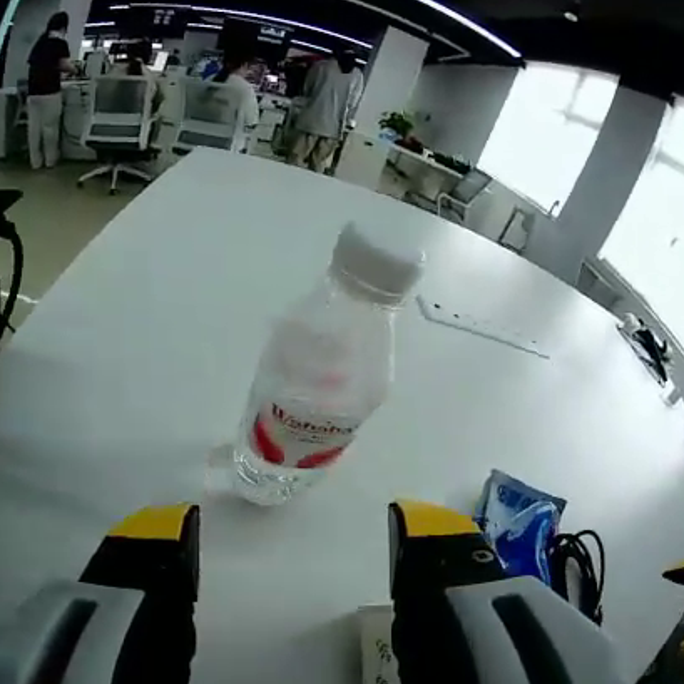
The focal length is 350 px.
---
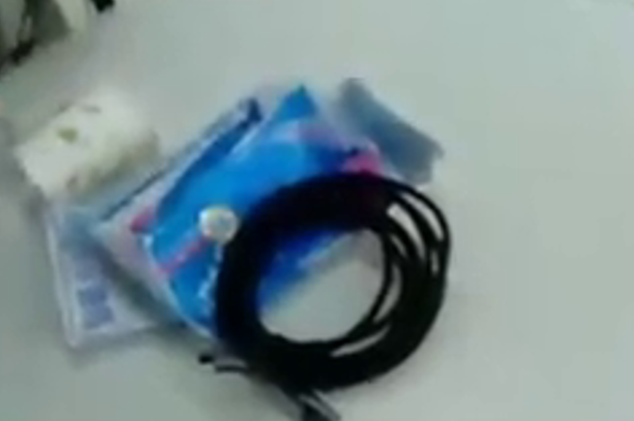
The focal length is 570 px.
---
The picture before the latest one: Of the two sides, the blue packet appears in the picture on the right.
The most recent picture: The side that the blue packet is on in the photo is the left.
